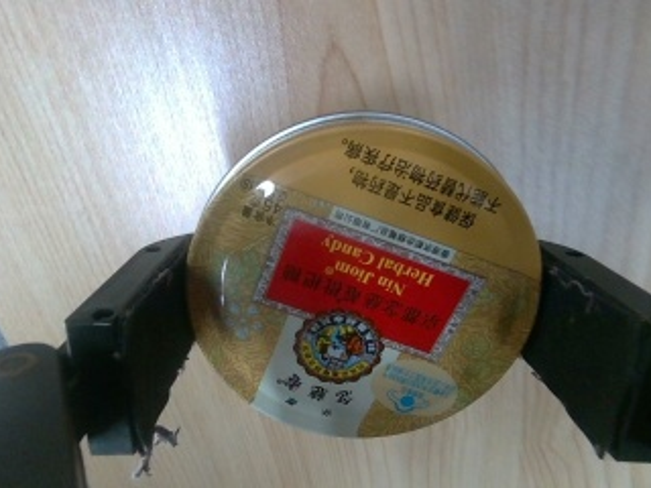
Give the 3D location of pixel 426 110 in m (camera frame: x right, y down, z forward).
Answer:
(0.026, -0.035, 0.116)

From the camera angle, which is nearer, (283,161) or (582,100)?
(283,161)

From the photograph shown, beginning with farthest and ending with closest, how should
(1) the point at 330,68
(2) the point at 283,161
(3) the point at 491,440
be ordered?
(3) the point at 491,440 > (1) the point at 330,68 > (2) the point at 283,161

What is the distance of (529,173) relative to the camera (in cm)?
12.3

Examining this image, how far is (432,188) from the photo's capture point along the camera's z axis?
7.5 centimetres

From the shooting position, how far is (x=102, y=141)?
120mm

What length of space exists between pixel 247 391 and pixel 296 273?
0.028 metres

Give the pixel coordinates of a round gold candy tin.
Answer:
(367, 275)

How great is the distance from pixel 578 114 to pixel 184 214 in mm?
111

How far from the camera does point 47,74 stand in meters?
0.113

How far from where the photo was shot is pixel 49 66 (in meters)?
0.112

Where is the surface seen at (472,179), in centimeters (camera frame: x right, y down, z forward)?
(2.5, -1.1, 7.5)

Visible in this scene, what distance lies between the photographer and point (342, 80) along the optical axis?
113mm

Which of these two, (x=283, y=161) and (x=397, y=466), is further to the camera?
(x=397, y=466)

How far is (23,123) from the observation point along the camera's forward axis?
4.65 inches

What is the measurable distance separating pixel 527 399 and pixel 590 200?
0.073 meters

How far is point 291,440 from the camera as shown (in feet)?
0.546

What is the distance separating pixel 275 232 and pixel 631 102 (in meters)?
0.101
